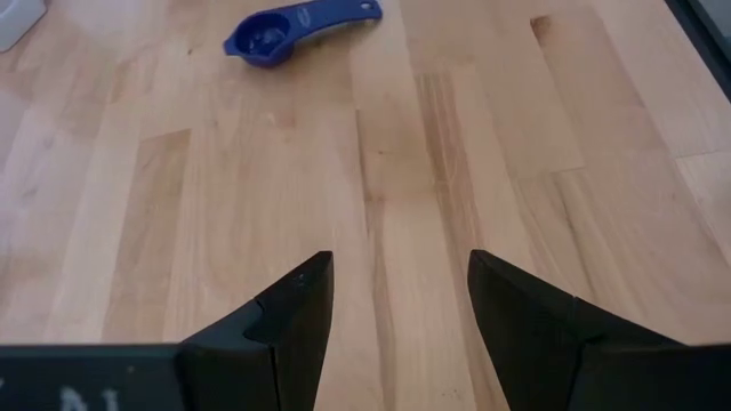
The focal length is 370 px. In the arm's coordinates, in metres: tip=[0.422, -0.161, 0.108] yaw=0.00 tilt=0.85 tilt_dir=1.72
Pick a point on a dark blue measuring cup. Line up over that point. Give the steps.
Dark blue measuring cup: at (290, 27)
Spot straight below the gripper: (420, 333)
Offset right in the image: about -0.083 m
Offset up in the image: about 0.226 m
Image right, in the arm's axes = (cos(yaw), sin(yaw)) = (cos(0.00), sin(0.00)) = (1.000, 0.000)
Image up, in the arm's axes = (-sin(yaw), cos(yaw)) = (0.000, 1.000)
Move = offset right * image right + offset up * image up = -0.083 * (1.000, 0.000) + 0.226 * (0.000, 1.000) = (-0.083, 0.226) m
Goal = tip + move = (0.422, -0.161) + (-0.083, 0.226) = (0.339, 0.065) m
Length of the move = sqrt((-0.083)^2 + 0.226^2) = 0.241 m
Lined up to begin with (within 0.02 m)? 0.241 >= 0.02, so no
